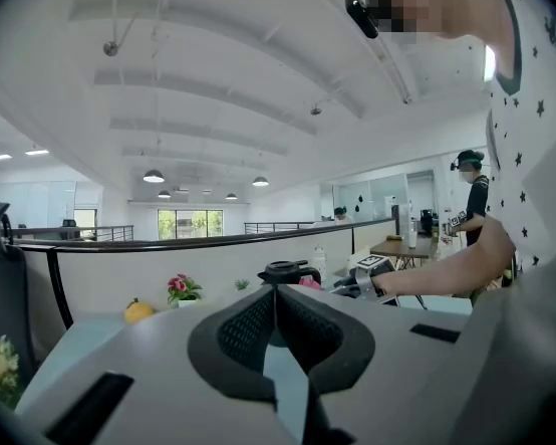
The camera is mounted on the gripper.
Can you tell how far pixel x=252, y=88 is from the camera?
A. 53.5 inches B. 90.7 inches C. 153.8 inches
B.
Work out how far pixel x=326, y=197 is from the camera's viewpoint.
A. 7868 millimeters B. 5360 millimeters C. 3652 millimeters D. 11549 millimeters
B.
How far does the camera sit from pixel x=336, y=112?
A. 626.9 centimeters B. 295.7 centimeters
B.
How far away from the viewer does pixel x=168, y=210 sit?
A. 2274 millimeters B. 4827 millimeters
B.
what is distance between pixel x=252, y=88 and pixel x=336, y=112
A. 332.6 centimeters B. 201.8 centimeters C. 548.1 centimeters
B.
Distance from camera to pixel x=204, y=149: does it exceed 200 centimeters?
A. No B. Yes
B.
